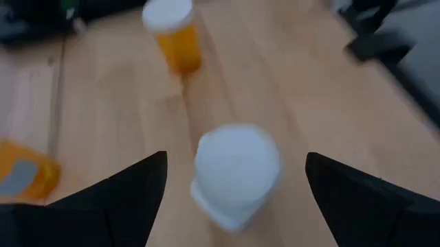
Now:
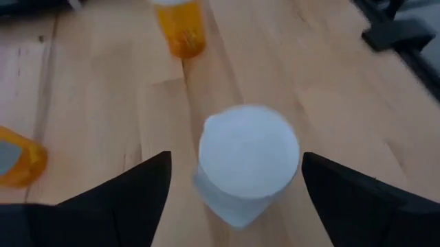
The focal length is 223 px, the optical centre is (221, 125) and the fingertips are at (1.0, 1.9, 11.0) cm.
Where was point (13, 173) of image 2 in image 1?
[32, 188]
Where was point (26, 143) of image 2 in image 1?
[42, 160]
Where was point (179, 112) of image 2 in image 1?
[179, 126]
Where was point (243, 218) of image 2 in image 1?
[236, 221]
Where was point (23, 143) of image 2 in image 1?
[39, 160]
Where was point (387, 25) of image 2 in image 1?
[369, 37]
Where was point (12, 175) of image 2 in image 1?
[30, 190]
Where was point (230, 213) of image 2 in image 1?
[225, 217]
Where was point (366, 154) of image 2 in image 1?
[352, 160]
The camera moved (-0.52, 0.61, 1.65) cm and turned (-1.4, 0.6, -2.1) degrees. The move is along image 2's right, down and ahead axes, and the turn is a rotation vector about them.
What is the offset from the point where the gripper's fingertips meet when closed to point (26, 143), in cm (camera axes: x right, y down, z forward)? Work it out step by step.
Match in image 1: (42, 160)
Lens distortion: small, but there's too little parallax to triangulate reliably
Depth by eye ≈ 16.9 cm
Right of the camera ≈ -15.0 cm
Down from the camera ≈ 1.4 cm
From the fingertips = (right, down, depth) - fingertips = (-15.0, 1.4, 16.9) - (1.0, 1.9, 11.0) = (-16.0, -0.5, 5.9) cm
Would closing now pinch that exact spot? no
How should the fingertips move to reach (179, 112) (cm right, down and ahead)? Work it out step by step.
Match in image 1: (179, 126)
Lens distortion: small
Without the rotation = (179, 126) rotated by (1.4, -0.6, 2.1) degrees = (177, 119)
Disparity in y = 119 - 112 = 7 px, too small to triangulate
Depth by eye ≈ 19.3 cm
Right of the camera = (x - centre x) · depth / focal length = (179 - 221) · 19.3 / 223 = -3.6 cm
Down from the camera = (y - centre y) · depth / focal length = (112 - 125) · 19.3 / 223 = -1.1 cm
From the fingertips = (right, down, depth) - fingertips = (-3.6, -1.1, 19.3) - (1.0, 1.9, 11.0) = (-4.6, -3.0, 8.3) cm
Would closing now pinch that exact spot? no
